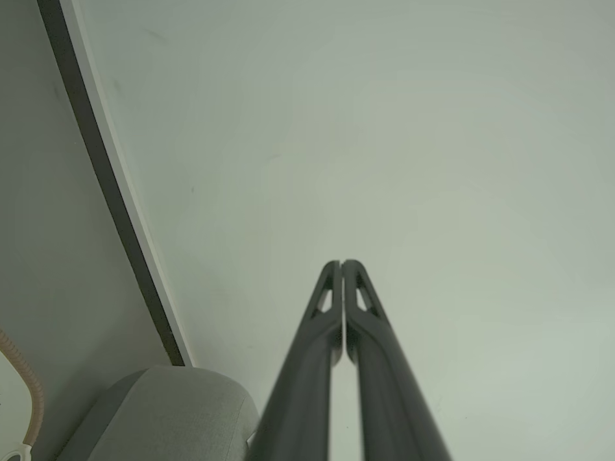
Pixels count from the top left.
How far does pixel (599, 445) lie from the point of view of this shot?
Answer: It's about 101.2 centimeters away.
Tell me whether pixel (454, 305) is closer to the camera than pixel (252, 367).
Answer: yes
What's the distance between pixel (599, 445) and pixel (252, 367)?
Answer: Straight line: 132.6 centimeters.
Quick one: depth of pixel (180, 26)?
Answer: Pixel (180, 26) sits about 54.9 centimeters away.
Which object has the greater depth, pixel (505, 184) or pixel (445, 309)?
Answer: Pixel (445, 309).
